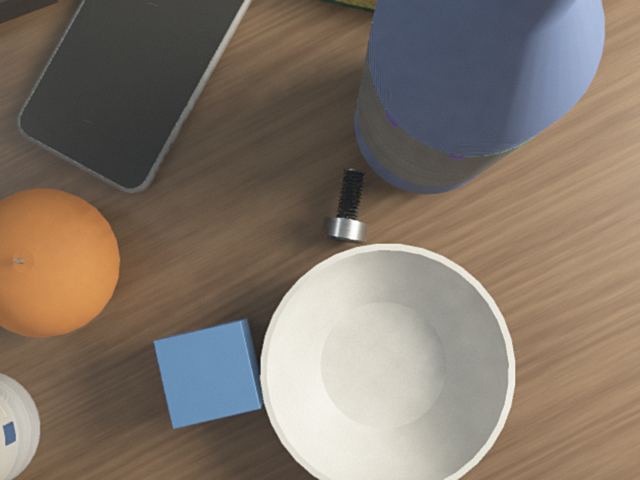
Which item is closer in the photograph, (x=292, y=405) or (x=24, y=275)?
(x=24, y=275)

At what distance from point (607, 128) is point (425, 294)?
12.9 cm

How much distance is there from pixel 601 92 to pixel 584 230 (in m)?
0.07

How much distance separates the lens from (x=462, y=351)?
0.49 metres

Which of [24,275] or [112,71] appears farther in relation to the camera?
[112,71]

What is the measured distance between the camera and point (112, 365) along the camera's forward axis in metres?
0.50

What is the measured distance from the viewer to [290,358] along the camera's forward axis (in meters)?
0.48

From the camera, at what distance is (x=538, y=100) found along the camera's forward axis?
11.91 inches

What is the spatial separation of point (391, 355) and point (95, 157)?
181 millimetres

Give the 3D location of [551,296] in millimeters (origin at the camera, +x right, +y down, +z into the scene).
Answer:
(119, 29, 503)

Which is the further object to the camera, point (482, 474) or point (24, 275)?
point (482, 474)

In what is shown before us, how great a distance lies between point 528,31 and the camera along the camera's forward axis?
266mm

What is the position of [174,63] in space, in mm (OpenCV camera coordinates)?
(-74, -90, 501)

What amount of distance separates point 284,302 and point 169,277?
7.2 centimetres

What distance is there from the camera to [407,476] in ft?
1.55

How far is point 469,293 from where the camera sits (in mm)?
474

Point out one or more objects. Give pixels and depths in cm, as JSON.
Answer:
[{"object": "bolt", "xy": [347, 211], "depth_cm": 48.8}, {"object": "bowl", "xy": [387, 367], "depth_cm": 49.8}]

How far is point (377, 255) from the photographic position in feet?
1.55
